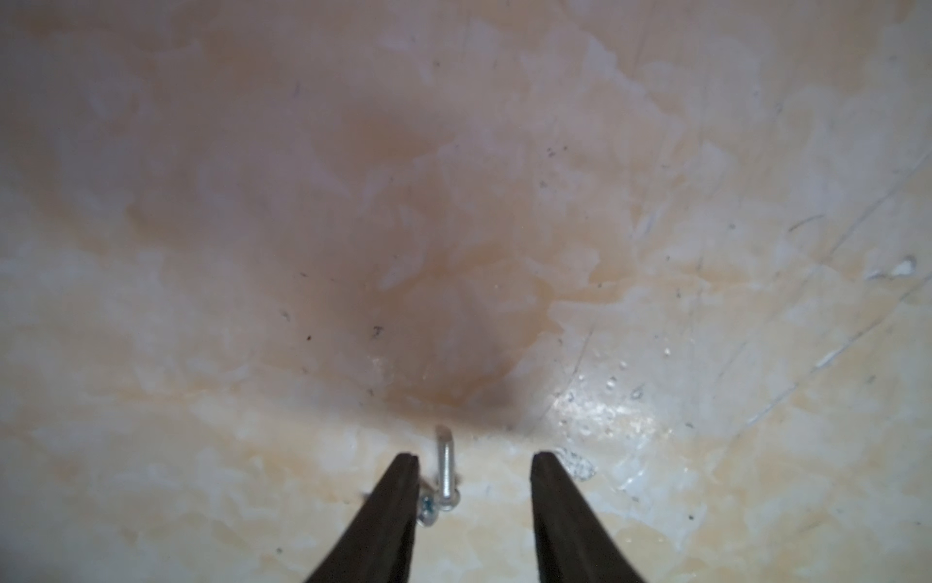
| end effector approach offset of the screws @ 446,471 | 1.7 cm |
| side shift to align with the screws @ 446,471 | left: 0.9 cm |
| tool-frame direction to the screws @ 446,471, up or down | down |
